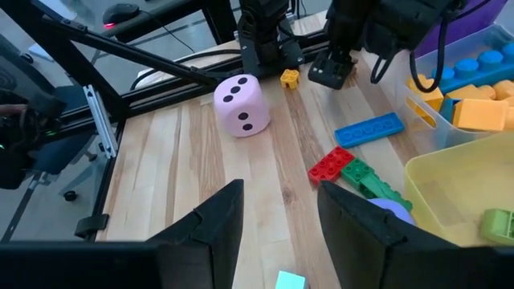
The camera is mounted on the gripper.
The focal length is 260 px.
Input: A vertical line sweeps across the photo from left to right. Which does it reach last, the red block at (325, 172) or the pink die at (242, 107)?
Output: the red block
Input: Which direction, right or left, would you tug the small yellow block at (480, 115) to get it farther from the middle of the image?
Output: right
Input: Which direction should a lid resting on the green block at (496, 228) be shifted in the image to cover the pink die at (242, 107) instead, left or right?
Output: left
Input: When the wrist drifts right in the image from above the green block at (496, 228), is it going toward or away from the blue block at (377, 128)?
Output: away from
Input: A rope from the camera is just long enough to reach the pink die at (242, 107). Would it reach the green block at (496, 228) too?
Output: yes
Input: If the arm adds an item to the right end of the row formed by the small yellow block at (480, 115) and the red block at (325, 172), which one does it go next to, the small yellow block at (480, 115) or the red block at (325, 172)?
Output: the small yellow block
